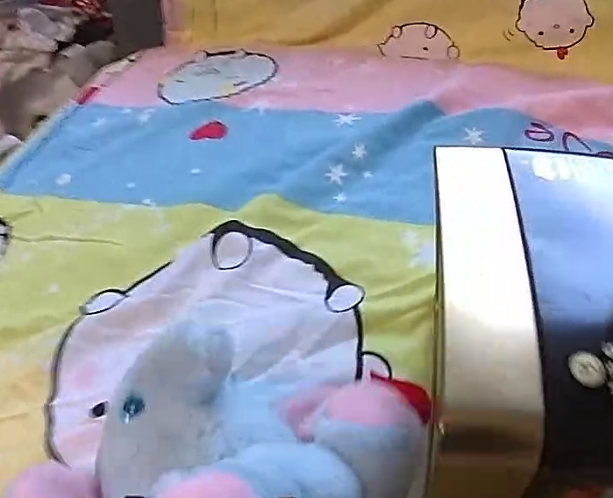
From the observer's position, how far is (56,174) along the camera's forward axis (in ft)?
1.18

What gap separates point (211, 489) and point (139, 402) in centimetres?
4.8

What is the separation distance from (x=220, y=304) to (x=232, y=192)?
0.281ft

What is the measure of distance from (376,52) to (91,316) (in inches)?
13.37

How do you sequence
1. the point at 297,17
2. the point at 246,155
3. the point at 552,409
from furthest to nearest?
the point at 297,17 > the point at 246,155 > the point at 552,409

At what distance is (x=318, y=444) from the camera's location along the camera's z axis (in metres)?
0.14

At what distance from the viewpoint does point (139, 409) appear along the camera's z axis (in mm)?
148

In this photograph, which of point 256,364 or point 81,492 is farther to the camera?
point 256,364

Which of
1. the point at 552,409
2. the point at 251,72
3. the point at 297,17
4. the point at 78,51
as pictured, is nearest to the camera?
the point at 552,409

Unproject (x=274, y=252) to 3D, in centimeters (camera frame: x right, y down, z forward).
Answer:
(-1.6, 0.2, 27.8)

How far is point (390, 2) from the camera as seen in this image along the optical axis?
46.8cm

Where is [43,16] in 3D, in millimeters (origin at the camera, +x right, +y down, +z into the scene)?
(-278, -285, 526)

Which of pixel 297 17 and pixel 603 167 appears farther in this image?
pixel 297 17

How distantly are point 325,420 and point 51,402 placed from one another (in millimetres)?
150

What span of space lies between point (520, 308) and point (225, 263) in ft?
0.56

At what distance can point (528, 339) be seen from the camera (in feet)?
0.41

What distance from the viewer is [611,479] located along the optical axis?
104 mm

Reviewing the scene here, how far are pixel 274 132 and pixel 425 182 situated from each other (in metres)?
0.11

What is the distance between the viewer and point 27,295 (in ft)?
0.91

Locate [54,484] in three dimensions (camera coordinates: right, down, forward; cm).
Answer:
(-7.2, 6.6, 13.2)

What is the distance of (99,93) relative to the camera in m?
0.44

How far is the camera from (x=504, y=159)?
179mm

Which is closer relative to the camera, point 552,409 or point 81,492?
point 552,409
